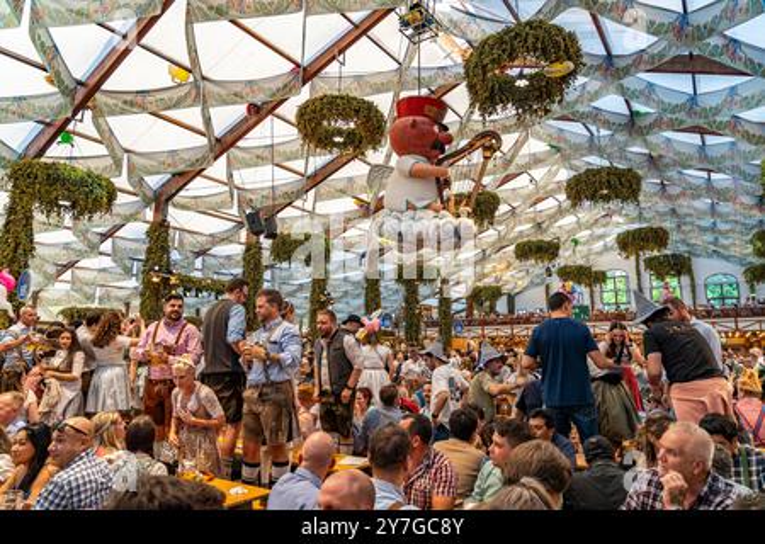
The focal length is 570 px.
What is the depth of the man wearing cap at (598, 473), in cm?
220.5
